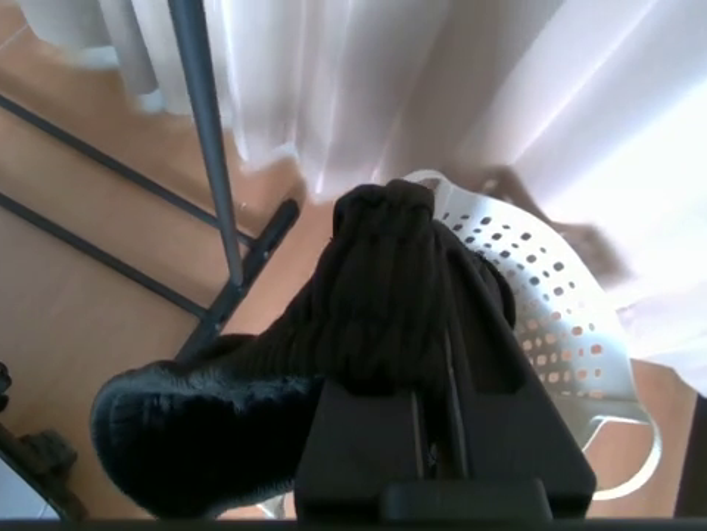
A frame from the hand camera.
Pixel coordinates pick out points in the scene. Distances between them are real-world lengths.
the spot at (389, 87)–the spot at (411, 115) distance: 72 mm.
camera range to the spot at (389, 87): 715 mm.
range to the spot at (18, 118): 966 mm.
the spot at (642, 46) depth (from camera): 483 mm.
farther object (the spot at (25, 136) | the spot at (411, 115)): The spot at (25, 136).
estimated depth of the spot at (458, 198): 686 mm.
the spot at (676, 494) distance to camera: 952 mm.
the spot at (676, 494) → the spot at (642, 46) length: 919 mm.
